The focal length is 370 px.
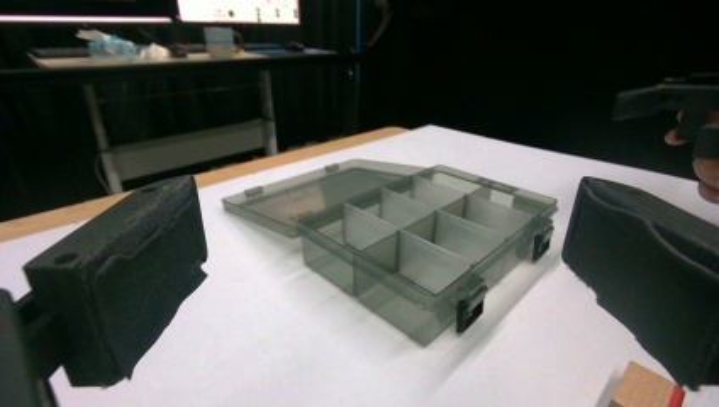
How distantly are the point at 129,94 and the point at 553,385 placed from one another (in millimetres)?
2064

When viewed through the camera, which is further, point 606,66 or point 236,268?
point 606,66

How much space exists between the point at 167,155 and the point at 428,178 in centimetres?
160.4

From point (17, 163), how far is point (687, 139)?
6.287 ft

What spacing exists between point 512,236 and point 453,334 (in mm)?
86

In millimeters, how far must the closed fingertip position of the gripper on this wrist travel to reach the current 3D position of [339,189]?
334

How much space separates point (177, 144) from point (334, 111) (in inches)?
49.68

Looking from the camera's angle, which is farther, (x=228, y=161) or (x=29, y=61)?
(x=228, y=161)

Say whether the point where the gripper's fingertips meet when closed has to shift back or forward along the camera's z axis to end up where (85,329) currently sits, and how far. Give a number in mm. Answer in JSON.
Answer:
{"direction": "back", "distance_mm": 54}

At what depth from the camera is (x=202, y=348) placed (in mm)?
226

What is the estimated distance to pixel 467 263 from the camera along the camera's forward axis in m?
0.242

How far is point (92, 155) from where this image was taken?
154.9cm

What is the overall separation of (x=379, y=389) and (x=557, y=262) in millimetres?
201

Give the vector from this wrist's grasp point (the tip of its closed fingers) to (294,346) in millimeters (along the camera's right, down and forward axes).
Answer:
(-50, 87, 116)

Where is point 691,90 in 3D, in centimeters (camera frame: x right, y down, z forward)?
(28.2, -9.6, 31.1)

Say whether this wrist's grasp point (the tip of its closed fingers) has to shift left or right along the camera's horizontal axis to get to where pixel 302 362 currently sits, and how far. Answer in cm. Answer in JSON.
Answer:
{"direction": "left", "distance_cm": 4.4}

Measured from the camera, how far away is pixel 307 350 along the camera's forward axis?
8.88 inches

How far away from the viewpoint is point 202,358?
0.719 feet

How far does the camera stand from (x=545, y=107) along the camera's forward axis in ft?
3.109

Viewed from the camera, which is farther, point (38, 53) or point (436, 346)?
point (38, 53)

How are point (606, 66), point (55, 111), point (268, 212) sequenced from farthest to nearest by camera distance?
point (55, 111), point (606, 66), point (268, 212)

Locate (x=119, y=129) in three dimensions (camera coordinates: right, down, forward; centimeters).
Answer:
(-116.5, -35.9, 177.3)

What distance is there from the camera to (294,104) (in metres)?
2.469

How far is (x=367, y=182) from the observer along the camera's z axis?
18.22 inches

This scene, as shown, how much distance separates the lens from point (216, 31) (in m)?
1.261

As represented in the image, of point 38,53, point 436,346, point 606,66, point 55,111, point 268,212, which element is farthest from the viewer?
point 55,111

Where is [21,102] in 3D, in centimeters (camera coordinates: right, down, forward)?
(-124.9, -37.3, 134.9)
